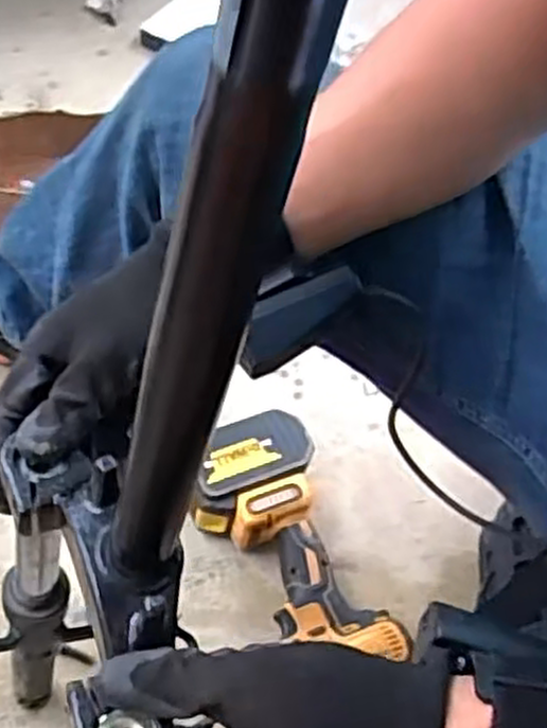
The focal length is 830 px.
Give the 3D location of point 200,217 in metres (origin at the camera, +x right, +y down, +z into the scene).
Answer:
(-0.019, -0.035, 0.210)

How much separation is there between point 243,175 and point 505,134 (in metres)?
0.268

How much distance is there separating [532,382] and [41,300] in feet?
1.371

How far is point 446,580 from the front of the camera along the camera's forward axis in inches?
30.70

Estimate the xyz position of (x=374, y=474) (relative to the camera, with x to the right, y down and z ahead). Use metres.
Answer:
(0.098, 0.113, 0.839)

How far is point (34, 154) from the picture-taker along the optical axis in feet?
3.283

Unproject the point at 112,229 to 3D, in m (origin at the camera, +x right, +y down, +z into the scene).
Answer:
(-0.117, -0.095, 0.598)

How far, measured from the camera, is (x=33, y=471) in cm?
38.6

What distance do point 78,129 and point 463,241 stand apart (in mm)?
650

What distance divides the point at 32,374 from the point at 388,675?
222 millimetres

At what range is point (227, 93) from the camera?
0.591ft

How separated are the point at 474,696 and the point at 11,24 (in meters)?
1.198

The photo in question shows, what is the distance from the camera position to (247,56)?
0.172 meters

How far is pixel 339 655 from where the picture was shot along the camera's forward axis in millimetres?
318

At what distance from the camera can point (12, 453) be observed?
0.386 meters

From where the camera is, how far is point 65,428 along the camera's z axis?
385 millimetres

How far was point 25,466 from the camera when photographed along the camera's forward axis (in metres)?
0.386

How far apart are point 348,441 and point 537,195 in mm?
414
